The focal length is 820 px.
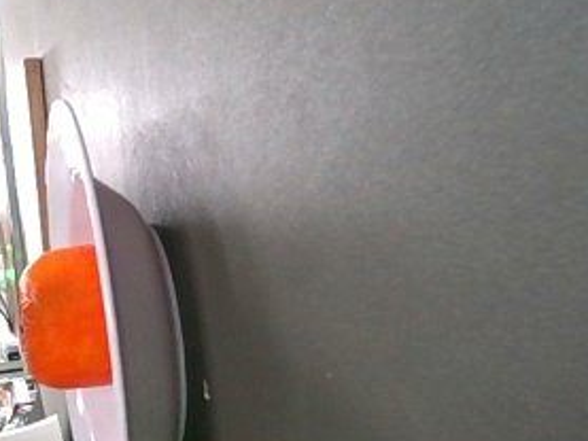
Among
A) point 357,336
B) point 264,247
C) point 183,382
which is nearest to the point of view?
point 357,336

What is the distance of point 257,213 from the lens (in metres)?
0.23

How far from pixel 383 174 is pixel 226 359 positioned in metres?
0.12

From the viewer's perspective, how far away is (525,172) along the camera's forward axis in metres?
0.12

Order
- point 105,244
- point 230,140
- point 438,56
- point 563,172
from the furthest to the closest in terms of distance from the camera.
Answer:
point 105,244
point 230,140
point 438,56
point 563,172

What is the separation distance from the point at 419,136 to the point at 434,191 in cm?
1.0

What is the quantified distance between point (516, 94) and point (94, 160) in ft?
1.33

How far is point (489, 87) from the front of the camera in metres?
0.13

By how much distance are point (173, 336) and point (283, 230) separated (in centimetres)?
11.9

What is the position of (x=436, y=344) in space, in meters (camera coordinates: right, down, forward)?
(0.024, 0.022, 0.145)

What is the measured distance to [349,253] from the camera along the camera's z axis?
175mm

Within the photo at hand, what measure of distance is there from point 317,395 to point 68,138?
18.7 centimetres

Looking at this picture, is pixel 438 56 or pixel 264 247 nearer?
pixel 438 56

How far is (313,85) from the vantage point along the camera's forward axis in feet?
0.61

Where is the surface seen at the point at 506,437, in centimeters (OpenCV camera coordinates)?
(3.2, 3.3, 12.7)

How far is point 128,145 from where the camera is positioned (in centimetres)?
39.3

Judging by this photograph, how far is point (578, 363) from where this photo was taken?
0.11 m

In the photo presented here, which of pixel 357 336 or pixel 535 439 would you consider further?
pixel 357 336

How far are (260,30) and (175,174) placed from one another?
10.6 centimetres

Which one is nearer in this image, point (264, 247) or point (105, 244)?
point (264, 247)

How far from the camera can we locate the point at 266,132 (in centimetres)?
21.6

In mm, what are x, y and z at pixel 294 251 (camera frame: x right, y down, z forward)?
(0, 8, 204)

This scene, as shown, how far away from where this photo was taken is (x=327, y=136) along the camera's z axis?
0.595ft
